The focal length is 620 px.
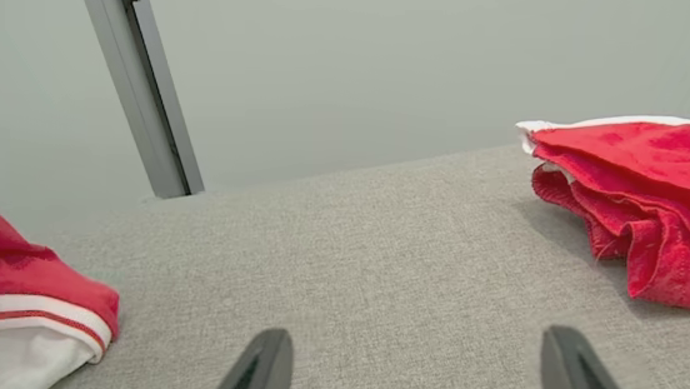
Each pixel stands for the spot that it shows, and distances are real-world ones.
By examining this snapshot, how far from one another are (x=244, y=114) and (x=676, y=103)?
1.964 ft

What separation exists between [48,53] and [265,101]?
0.819 ft

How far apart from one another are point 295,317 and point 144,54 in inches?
23.42

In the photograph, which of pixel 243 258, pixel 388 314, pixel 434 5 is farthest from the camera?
pixel 434 5

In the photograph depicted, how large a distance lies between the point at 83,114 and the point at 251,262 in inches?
21.15

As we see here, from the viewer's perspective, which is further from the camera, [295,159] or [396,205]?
[295,159]

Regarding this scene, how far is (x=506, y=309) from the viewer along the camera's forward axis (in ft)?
0.939

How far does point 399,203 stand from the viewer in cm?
41.8

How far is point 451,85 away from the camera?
2.751ft

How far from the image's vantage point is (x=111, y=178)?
2.769 feet

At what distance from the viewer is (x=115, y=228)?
442 millimetres

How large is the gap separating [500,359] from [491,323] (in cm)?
2.5

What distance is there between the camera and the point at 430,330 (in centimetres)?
27.9

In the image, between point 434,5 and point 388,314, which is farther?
point 434,5

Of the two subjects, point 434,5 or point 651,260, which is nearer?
point 651,260

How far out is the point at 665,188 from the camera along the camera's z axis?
0.269 metres

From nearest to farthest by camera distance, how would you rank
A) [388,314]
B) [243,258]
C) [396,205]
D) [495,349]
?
[495,349]
[388,314]
[243,258]
[396,205]

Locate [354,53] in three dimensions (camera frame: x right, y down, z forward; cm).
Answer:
(1.2, -17.2, 81.0)

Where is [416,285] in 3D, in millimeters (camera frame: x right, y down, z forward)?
(36, 47, 315)

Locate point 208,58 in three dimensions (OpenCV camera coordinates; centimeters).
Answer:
(-16.3, -15.9, 79.8)

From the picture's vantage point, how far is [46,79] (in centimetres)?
79.1

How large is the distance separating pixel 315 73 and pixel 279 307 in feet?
1.788

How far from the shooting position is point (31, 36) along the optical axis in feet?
2.532
